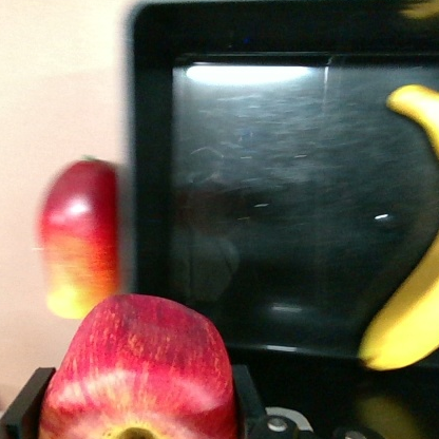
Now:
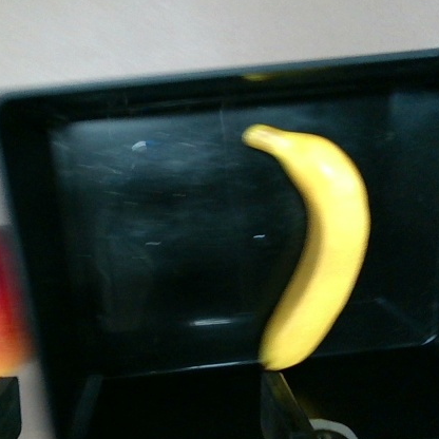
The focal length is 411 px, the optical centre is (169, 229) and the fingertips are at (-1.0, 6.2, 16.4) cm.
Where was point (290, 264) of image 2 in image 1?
[416, 253]
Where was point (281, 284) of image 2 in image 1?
[400, 274]
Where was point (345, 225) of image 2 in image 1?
out of view
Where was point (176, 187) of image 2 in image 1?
[298, 147]
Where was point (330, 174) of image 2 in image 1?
out of view
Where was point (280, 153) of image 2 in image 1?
[431, 120]
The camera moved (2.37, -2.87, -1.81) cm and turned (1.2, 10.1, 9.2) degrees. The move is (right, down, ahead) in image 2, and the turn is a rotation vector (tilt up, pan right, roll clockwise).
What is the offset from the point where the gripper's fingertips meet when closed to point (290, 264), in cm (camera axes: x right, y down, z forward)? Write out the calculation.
Match in image 1: (416, 253)
Lens distortion: small
Without the rotation = (416, 253) rotated by (-1.2, -10.1, -9.2) degrees = (328, 228)
Parallax in x = 328 - 290 = 38 px
Pixels from centre = 328 - 169 = 159 px
Depth = (focal length · move right - pixels from centre · move ahead) / parallax = (411 · 2.37 - 159 · (-1.81)) / 38 = (974.07 - (-287.79)) / 38 = 1261.86 / 38 = 33.2 cm
Right of the camera = (x - centre x) · depth / focal length = (290 - 169) · 33.2 / 411 = 9.8 cm
Down from the camera = (y - centre y) · depth / focal length = (264 - 229) · 33.2 / 411 = 2.8 cm
Offset = (right, down, depth) - fingertips = (9.8, 2.8, 33.2) - (-1.0, 6.2, 16.4) = (10.8, -3.4, 16.8) cm
Would closing now pinch that exact spot? no
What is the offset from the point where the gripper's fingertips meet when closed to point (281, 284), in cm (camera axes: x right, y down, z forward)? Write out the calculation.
Match in image 1: (400, 274)
Lens distortion: small
Without the rotation = (400, 274) rotated by (-1.2, -10.1, -9.2) degrees = (317, 250)
Parallax in x = 317 - 281 = 36 px
Pixels from centre = 317 - 169 = 148 px
Depth = (focal length · move right - pixels from centre · move ahead) / parallax = (411 · 2.37 - 148 · (-1.81)) / 36 = (974.07 - (-267.88)) / 36 = 1241.95 / 36 = 34.5 cm
Right of the camera = (x - centre x) · depth / focal length = (281 - 169) · 34.5 / 411 = 9.4 cm
Down from the camera = (y - centre y) · depth / focal length = (284 - 229) · 34.5 / 411 = 4.6 cm
Offset = (right, down, depth) - fingertips = (9.4, 4.6, 34.5) - (-1.0, 6.2, 16.4) = (10.4, -1.6, 18.1) cm
Would closing now pinch that exact spot? no
